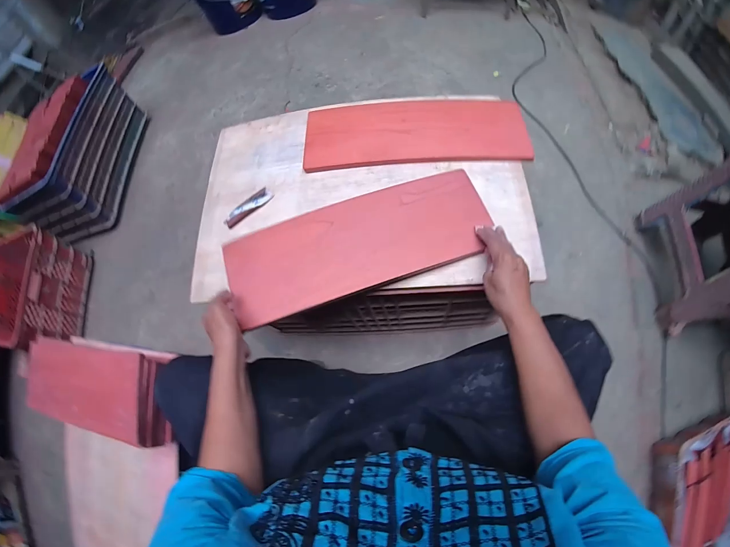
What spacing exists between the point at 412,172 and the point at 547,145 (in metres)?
0.632

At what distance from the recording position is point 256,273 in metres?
0.513

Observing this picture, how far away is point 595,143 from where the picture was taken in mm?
916

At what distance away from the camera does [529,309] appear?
426 millimetres

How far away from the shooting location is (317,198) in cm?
60.3

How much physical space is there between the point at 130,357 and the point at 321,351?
46.9 cm

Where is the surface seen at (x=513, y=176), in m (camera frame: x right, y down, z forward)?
(0.259, -0.177, 0.566)

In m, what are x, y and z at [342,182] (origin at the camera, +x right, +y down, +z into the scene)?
(-0.039, -0.161, 0.604)

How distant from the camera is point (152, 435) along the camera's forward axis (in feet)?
1.460

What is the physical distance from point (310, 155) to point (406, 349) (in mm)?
475

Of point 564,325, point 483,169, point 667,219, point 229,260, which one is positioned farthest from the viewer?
point 667,219

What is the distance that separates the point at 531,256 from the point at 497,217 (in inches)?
3.38

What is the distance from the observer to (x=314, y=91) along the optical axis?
1135 millimetres

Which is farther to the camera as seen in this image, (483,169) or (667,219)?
(667,219)

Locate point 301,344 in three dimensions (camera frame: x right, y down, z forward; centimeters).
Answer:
(-15.7, 17.3, 84.2)

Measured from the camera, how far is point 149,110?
124.5 centimetres

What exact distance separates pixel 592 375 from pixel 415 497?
0.317m

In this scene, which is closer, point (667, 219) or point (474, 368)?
point (474, 368)

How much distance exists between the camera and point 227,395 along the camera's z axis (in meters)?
0.380

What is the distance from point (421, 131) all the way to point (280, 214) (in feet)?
0.968

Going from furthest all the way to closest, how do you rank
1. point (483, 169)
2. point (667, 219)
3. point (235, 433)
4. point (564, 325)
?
point (667, 219) > point (483, 169) > point (564, 325) > point (235, 433)

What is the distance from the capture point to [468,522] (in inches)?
7.82
